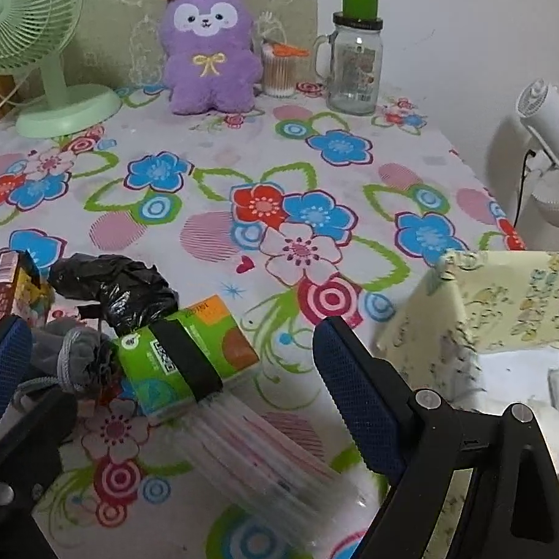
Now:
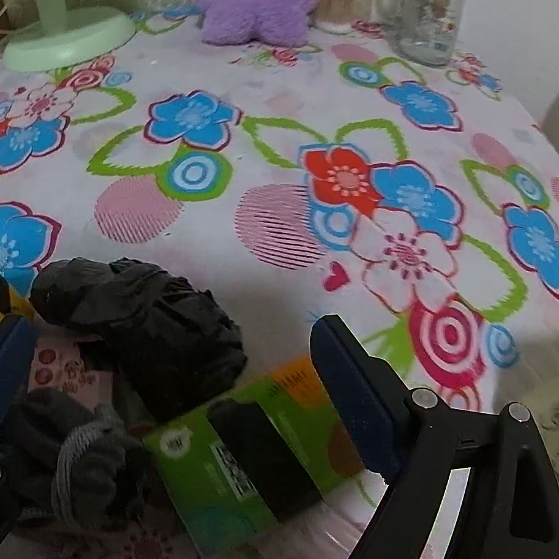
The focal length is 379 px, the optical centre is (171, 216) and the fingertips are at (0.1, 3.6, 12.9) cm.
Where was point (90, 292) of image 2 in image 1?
[85, 265]
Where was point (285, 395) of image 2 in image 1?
[194, 316]
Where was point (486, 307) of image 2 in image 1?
[366, 281]
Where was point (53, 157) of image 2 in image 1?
[60, 200]
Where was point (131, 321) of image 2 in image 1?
[108, 277]
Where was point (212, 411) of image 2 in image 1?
[152, 325]
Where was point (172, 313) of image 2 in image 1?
[132, 276]
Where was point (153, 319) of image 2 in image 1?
[121, 278]
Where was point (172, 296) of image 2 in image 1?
[132, 267]
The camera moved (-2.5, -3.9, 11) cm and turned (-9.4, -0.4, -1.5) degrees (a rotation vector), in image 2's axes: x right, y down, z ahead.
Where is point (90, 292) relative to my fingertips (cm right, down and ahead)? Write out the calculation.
Match in image 1: (85, 265)
Lens distortion: small
With the camera's turn undone = (85, 265) rotated by (9.4, 0.4, 1.5) degrees = (88, 200)
Parallax in y = 200 − 292 = -92 px
Pixels from centre = 200 − 216 = -16 px
Depth = (focal length × move down − pixels from centre × move ahead) ÷ parallax = (379 × (-3.9) − (-16) × 11) ÷ (-92) = (-1478.1 − (-176)) ÷ (-92) = -1302.1 ÷ (-92) = 14.2 cm
Right of the camera = (x − centre x) × depth ÷ focal length = (90 − 171) × 14.2 ÷ 379 = -3.0 cm
Down from the camera = (y − centre y) × depth ÷ focal length = (292 − 216) × 14.2 ÷ 379 = 2.8 cm
From the fingertips = (right, down, depth) − fingertips = (-3.0, 2.8, 14.2) − (0.1, 3.6, 12.9) = (-3.1, -0.8, 1.3) cm
Between the fingers? maybe
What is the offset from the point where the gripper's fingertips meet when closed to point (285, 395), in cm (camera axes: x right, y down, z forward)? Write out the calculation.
Match in image 1: (194, 316)
Lens distortion: too large to triangulate
Depth by eye ≈ 11.8 cm
Right of the camera ≈ 4.0 cm
Down from the camera ≈ 6.3 cm
From the fingertips = (right, down, depth) − fingertips = (4.0, 6.3, 11.8) − (0.1, 3.6, 12.9) = (3.9, 2.7, -1.1) cm
Between the fingers? no
